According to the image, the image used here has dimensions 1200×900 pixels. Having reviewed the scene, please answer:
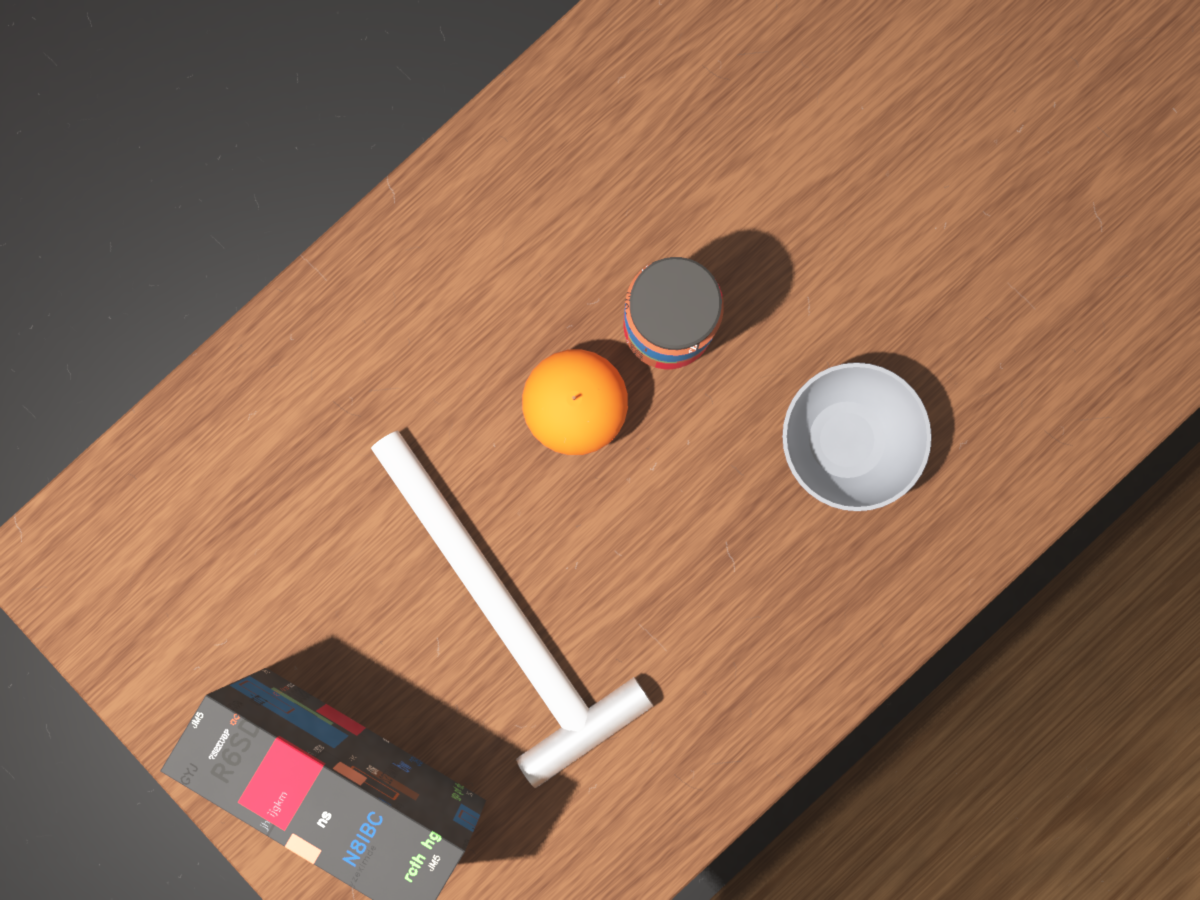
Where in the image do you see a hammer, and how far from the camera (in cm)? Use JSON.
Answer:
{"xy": [513, 627], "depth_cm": 110.4}

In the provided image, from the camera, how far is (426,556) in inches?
44.57

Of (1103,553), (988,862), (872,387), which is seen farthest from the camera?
(1103,553)

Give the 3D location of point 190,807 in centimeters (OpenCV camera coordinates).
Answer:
(-31.9, 27.8, 112.4)

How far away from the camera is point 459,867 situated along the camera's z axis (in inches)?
44.14

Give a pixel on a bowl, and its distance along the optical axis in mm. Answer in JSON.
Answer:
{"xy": [856, 437], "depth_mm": 1131}

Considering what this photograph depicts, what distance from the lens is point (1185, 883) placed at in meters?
1.036

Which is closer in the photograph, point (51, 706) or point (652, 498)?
point (652, 498)

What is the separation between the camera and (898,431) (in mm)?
1121

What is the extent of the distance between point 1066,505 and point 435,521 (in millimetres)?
493

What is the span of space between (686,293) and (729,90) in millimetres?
226

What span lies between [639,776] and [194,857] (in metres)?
1.051

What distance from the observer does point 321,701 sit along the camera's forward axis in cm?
112.5

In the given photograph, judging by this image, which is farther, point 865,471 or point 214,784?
point 865,471

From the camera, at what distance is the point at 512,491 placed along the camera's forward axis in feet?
3.720

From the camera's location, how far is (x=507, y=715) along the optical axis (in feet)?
3.695

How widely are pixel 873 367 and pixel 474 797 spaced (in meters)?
0.448

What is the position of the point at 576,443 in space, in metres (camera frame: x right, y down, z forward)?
(-0.017, -0.005, 1.075)

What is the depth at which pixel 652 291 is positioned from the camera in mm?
1013
